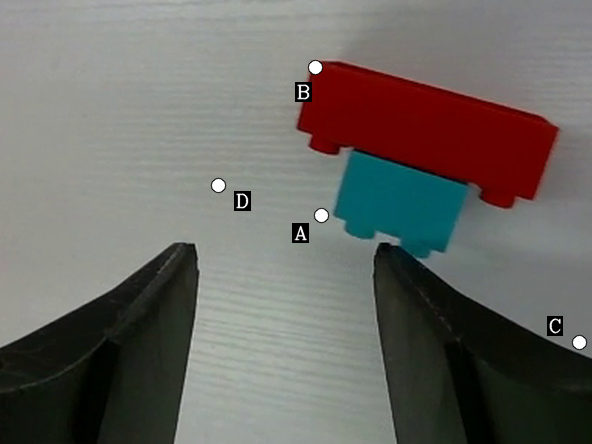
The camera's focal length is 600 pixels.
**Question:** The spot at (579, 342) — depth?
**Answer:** 18.3 cm.

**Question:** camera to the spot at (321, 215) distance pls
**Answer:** 19.5 cm.

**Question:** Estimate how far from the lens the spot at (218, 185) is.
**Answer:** 20.2 cm.

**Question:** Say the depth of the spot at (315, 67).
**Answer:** 16.0 cm.

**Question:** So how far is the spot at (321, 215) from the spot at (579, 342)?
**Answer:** 8.6 cm.

